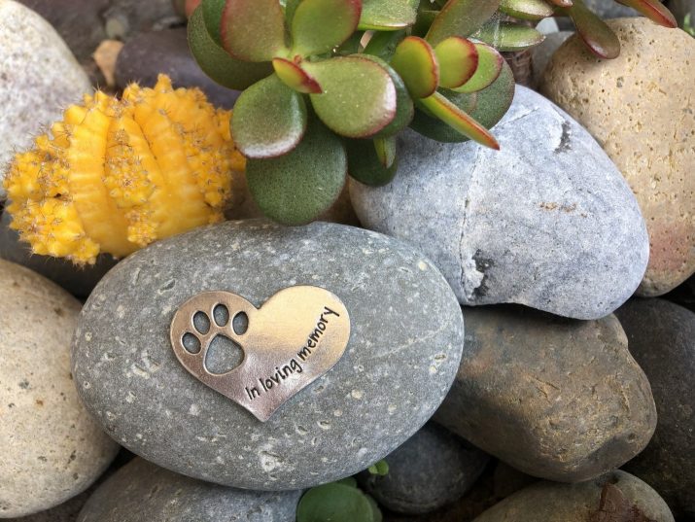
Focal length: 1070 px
1. How far into the scene is the stone with crack at column 519, row 214, counting from the camera? A rough figure will do.
24cm
2. Estimate depth: the white speckled rock at column 315, row 415. A rough figure will do.
23cm
3. Can you tell how far the red-edged succulent leaf at column 353, row 95 is from the camera? A rough figure will do.
21cm
4. Would you say point column 666, row 36 sits under 50cm away from the camera?
Yes
5. how far away is point column 657, row 230 from the camera in this shot
A rough figure will do.
27cm
6. Range to point column 49, row 189? A rough figure will do.
25cm
7. what depth is point column 690, row 170 at
A rough figure will do.
27cm
